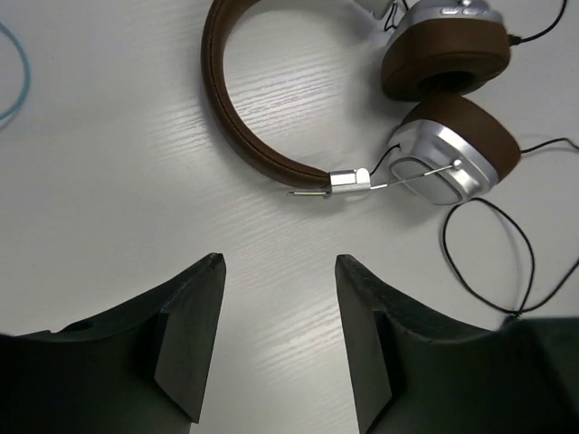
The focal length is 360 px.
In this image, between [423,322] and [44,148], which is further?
[44,148]

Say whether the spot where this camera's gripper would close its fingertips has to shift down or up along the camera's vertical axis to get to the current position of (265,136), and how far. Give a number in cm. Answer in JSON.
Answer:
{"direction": "up", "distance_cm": 7.5}

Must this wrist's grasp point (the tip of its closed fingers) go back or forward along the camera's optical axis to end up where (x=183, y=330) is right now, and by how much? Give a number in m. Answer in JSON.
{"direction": "back", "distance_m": 0.051}

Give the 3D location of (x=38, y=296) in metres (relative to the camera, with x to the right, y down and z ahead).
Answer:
(-0.148, 0.043, 0.204)

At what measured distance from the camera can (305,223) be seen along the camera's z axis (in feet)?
0.814

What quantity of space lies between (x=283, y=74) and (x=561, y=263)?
0.292 metres

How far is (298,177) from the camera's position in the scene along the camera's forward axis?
0.710 feet

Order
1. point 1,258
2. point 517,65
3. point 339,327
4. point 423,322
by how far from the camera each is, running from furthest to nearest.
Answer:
point 517,65 > point 339,327 > point 1,258 > point 423,322

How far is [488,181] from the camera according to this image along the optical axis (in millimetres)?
214

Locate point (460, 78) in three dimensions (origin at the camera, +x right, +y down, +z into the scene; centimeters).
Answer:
(11.3, -9.6, 23.5)

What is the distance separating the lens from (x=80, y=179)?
0.210 metres

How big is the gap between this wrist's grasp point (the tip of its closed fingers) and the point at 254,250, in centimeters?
9.1

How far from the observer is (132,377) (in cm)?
6.8

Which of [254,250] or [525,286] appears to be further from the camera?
[525,286]

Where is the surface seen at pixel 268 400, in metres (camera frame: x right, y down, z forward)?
(-0.016, 0.122, 0.242)

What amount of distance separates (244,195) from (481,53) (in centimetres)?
16.8

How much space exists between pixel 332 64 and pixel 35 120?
0.192 meters

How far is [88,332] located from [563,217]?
375 millimetres

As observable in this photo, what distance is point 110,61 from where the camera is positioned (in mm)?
214

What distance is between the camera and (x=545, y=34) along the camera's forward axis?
1.004 feet

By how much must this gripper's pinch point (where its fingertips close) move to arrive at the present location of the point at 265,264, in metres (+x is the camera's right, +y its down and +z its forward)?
(-0.012, 0.013, 0.091)

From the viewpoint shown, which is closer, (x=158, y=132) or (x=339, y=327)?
(x=158, y=132)

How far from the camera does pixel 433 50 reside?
20.5cm

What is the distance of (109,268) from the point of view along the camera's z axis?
0.214m

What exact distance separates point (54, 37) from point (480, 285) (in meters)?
0.346

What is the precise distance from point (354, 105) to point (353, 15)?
0.066 metres

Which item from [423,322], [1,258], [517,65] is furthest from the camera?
[517,65]
